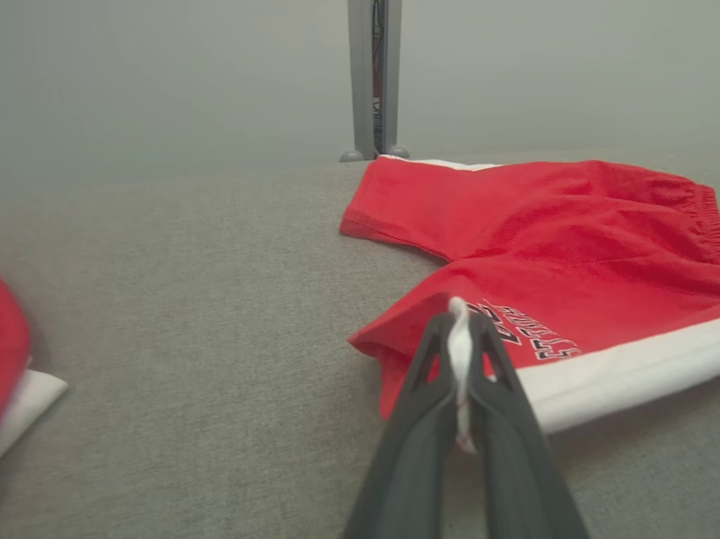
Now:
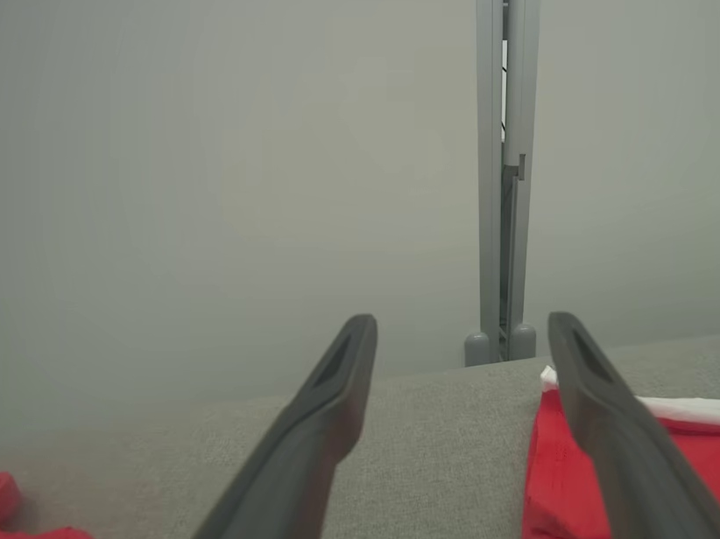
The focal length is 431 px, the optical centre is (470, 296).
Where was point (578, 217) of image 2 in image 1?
[450, 38]
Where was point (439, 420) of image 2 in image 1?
[294, 191]
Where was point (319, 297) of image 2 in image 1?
[180, 102]
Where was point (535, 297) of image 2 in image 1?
[409, 121]
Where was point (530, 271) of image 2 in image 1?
[403, 93]
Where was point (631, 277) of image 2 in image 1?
[499, 108]
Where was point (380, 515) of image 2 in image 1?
[238, 244]
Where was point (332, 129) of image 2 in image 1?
out of view
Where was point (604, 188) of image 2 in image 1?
[476, 9]
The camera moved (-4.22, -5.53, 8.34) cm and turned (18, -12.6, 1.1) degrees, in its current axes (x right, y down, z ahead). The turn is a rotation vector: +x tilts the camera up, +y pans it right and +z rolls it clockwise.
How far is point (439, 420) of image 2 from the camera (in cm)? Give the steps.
Same point in image 1: (294, 191)
Lens distortion: small
Corrected for the turn = (294, 191) rotated by (-18, 12.6, -1.1) degrees = (400, 333)
Shift in y = 333 - 420 = -87 px
Pixels from centre = 333 - 296 = 37 px
Depth = (focal length * move down - pixels from centre * move ahead) / shift = (431 * (-5.53) - 37 * 8.34) / (-87) = (-2383.43 - 308.58) / (-87) = -2692.01 / (-87) = 30.9 cm
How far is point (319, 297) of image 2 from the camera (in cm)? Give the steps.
Same point in image 1: (180, 102)
Lens distortion: too large to triangulate
Depth: about 58.7 cm
